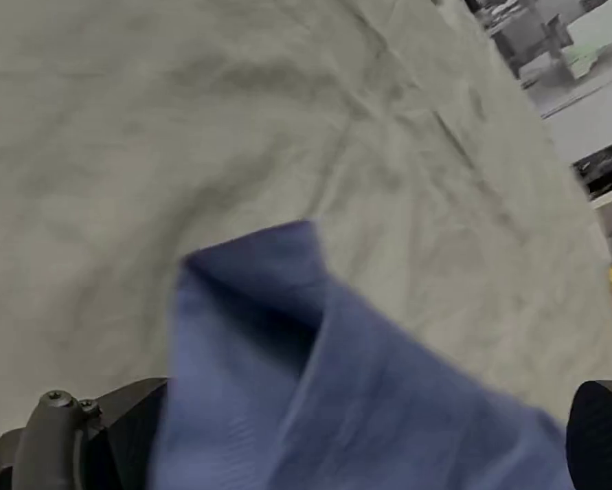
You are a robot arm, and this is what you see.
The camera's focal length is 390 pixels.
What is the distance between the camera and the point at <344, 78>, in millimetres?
246 mm

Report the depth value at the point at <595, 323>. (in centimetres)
53.0 cm

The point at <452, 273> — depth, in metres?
0.249 m

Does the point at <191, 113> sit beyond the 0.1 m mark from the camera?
Yes

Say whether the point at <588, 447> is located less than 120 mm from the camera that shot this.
Yes

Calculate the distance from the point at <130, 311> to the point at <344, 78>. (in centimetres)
20.4 cm

